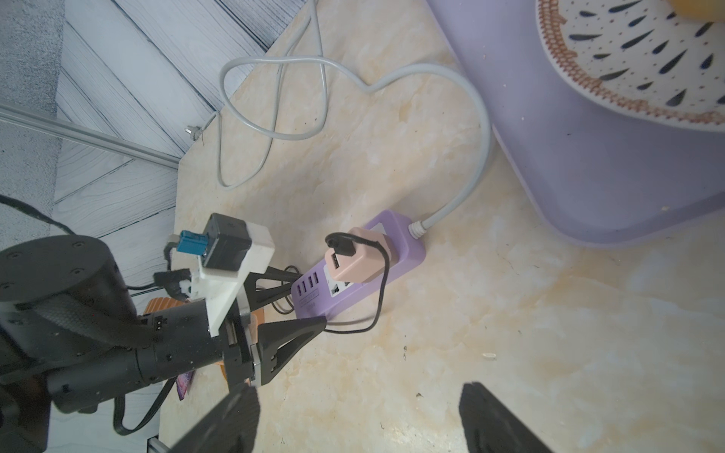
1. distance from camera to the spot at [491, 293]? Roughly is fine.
~19 centimeters
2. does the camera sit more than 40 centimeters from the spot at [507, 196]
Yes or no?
no
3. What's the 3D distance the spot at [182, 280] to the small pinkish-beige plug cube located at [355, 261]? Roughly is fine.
~14 centimeters
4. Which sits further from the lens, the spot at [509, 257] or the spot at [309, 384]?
the spot at [309, 384]
